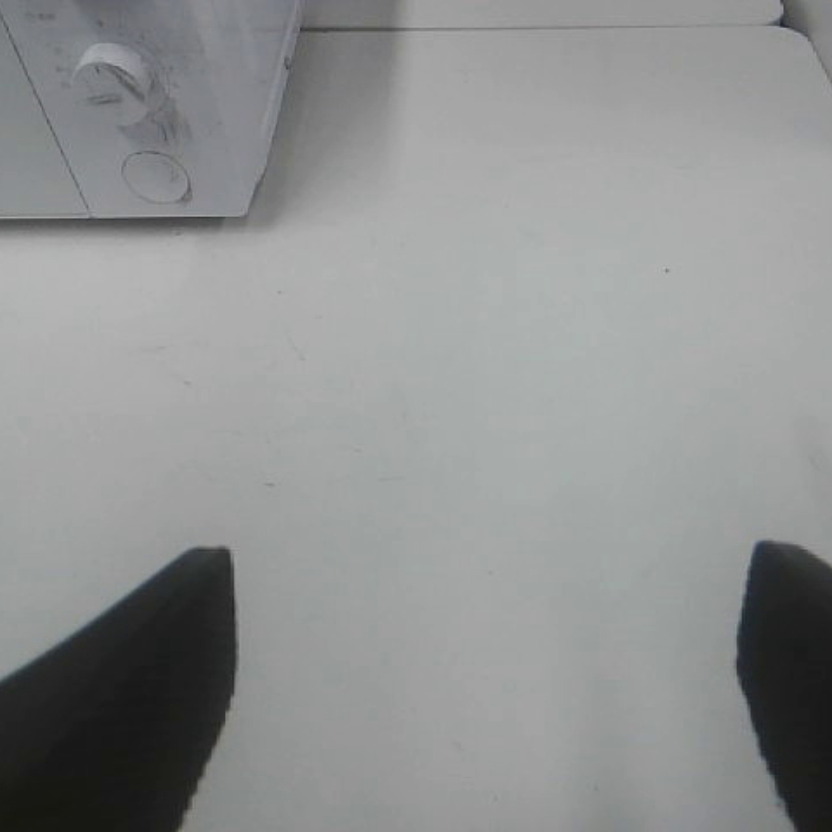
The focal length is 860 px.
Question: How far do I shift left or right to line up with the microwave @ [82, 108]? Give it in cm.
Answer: Left: 20.5 cm.

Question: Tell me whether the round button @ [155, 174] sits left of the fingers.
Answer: Yes.

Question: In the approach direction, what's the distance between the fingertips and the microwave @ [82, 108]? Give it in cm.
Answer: 38.1 cm.

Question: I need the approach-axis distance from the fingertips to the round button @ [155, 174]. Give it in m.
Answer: 0.402 m.

